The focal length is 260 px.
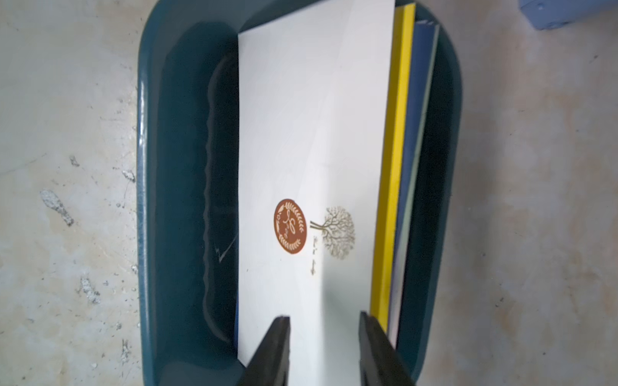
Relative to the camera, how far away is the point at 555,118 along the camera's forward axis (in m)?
0.226

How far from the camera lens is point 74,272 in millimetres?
191

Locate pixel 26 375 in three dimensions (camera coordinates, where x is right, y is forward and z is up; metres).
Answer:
(-0.208, 0.200, -0.125)

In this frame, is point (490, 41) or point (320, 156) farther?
point (490, 41)

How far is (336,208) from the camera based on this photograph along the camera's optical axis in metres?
0.116

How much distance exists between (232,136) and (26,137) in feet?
0.428

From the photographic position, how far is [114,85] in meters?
0.173

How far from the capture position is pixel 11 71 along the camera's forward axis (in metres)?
0.164

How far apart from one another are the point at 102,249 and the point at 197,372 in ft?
0.348

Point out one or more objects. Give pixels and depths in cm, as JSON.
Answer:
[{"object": "white envelope", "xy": [317, 120], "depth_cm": 12.0}, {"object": "yellow envelope", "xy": [395, 160], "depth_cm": 10.1}, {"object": "navy envelope", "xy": [418, 120], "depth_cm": 10.4}]

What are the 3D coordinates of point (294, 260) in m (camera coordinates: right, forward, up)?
(-0.008, 0.138, -0.033)

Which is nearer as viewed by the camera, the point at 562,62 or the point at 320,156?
the point at 320,156

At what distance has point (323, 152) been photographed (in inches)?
4.67

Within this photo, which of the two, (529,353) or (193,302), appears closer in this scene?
(193,302)

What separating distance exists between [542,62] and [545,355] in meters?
0.281

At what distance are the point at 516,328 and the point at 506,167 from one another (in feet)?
0.521

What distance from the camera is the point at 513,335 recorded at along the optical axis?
0.262 m

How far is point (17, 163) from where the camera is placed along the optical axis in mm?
174
